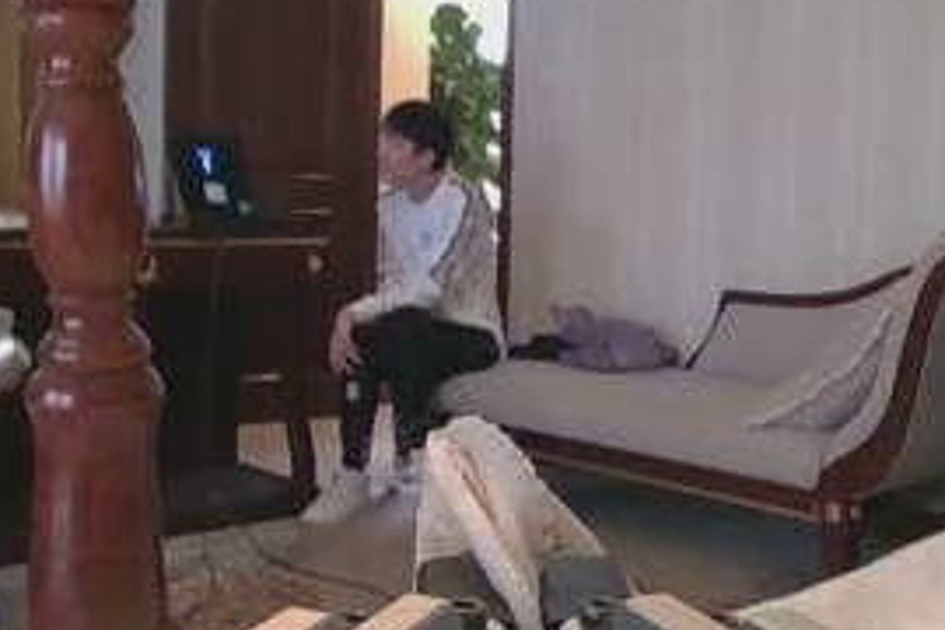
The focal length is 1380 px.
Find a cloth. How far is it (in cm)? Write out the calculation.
Position in the image: (407, 351)
Edges: (343, 434), (447, 320)
Size in the image = √((447 − 343)² + (434 − 320)²) = 154 px
True size ≈ 45.1 cm
Distance = focal length × true size / size in the image = 1380 × 45.1 / 154 = 404.1 cm
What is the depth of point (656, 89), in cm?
439.5
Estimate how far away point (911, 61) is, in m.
3.737
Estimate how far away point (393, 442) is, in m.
4.071
